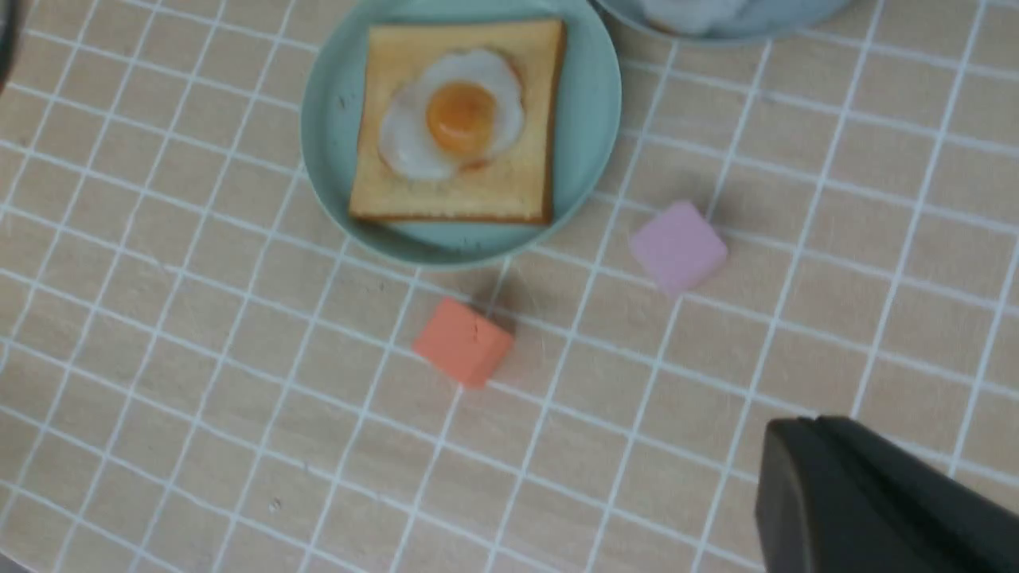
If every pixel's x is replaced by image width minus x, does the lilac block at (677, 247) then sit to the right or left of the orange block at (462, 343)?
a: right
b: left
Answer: b
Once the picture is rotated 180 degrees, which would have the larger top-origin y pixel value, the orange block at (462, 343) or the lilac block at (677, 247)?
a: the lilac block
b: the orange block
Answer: a
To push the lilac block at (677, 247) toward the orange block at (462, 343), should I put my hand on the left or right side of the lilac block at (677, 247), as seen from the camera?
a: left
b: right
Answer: b
